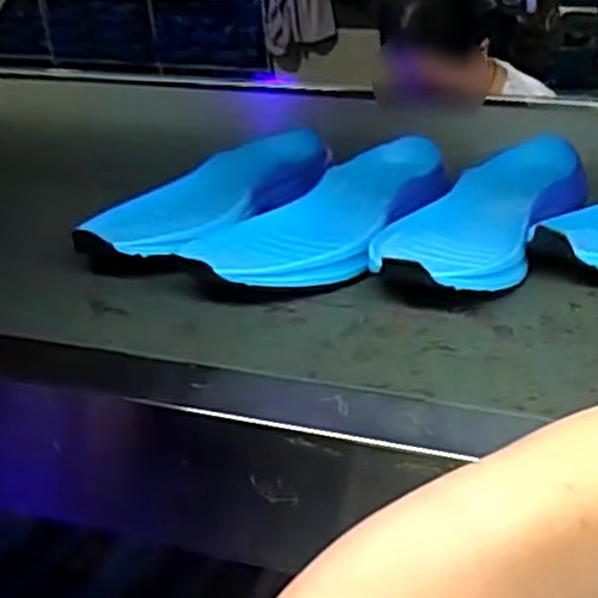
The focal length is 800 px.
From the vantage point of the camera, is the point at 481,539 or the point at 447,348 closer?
the point at 481,539

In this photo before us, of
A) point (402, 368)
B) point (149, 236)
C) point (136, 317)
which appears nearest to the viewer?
point (402, 368)

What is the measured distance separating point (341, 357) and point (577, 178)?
273mm

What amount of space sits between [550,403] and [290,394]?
0.127 metres

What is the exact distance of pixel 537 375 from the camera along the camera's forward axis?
39.7 centimetres

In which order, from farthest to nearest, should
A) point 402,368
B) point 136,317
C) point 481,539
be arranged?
point 136,317, point 402,368, point 481,539

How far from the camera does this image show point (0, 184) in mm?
1190

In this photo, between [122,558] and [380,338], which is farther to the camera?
[122,558]

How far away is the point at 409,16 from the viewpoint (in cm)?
124.2

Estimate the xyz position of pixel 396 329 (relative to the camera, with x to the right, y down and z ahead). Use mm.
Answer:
(56, 18, 458)

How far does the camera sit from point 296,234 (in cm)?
54.9

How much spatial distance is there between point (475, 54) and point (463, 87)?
0.175 feet

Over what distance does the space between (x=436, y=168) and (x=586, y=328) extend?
216 mm

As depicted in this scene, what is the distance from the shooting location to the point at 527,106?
1312 millimetres

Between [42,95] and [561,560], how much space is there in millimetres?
1177

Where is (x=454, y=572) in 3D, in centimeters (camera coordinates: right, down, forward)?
(4.6, 8.3, 23.0)

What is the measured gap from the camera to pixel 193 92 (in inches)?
53.69

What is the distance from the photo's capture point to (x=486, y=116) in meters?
1.326

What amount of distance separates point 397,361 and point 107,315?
0.176m

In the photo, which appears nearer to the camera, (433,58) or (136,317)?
(136,317)

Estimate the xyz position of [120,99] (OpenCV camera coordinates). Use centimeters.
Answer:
(-25.9, -29.6, 132.4)

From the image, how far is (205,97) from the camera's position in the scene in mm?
1357

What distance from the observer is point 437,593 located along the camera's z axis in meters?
0.227
